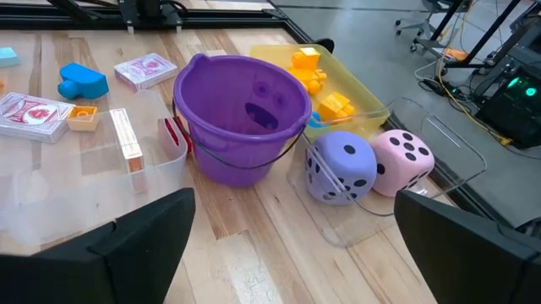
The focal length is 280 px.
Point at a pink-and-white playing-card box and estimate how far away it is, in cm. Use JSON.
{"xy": [145, 71], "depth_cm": 50.9}
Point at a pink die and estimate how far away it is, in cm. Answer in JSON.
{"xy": [404, 157], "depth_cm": 39.7}
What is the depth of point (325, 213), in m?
0.40
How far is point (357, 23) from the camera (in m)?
3.54
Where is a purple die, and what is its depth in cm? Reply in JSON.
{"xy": [344, 150], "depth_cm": 37.6}
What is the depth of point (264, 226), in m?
0.37
